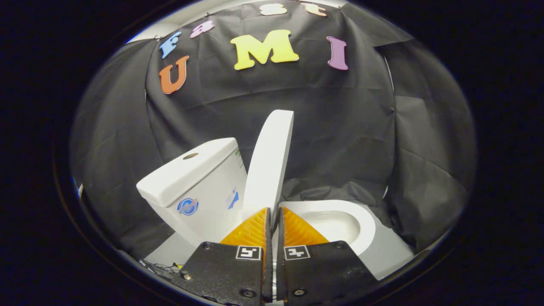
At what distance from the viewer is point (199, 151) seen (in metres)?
0.35

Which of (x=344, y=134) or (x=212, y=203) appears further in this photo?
(x=344, y=134)

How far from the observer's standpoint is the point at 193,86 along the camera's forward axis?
73.1 cm

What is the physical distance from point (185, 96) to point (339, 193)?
1577mm

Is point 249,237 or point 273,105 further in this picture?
point 273,105

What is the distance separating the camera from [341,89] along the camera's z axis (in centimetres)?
71.9

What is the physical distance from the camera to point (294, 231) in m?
0.10

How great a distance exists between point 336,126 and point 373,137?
31.3 centimetres

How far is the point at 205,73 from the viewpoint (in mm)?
689

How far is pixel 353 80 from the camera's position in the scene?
26.31 inches

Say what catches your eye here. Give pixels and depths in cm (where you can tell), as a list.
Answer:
- toilet lid (270,163)
- tank (193,182): 23.6 cm
- pale grey floor (393,254)
- open bowl (340,223)

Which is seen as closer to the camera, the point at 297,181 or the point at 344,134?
the point at 344,134

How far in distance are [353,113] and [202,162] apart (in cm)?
93.1

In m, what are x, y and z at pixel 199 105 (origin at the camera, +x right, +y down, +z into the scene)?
(-0.552, -0.408, 0.809)

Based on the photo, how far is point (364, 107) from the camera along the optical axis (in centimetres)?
73.5

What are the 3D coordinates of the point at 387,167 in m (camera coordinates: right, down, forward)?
(0.901, 0.117, 0.824)

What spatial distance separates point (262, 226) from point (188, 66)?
118.3 centimetres

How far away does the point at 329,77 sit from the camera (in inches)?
26.91
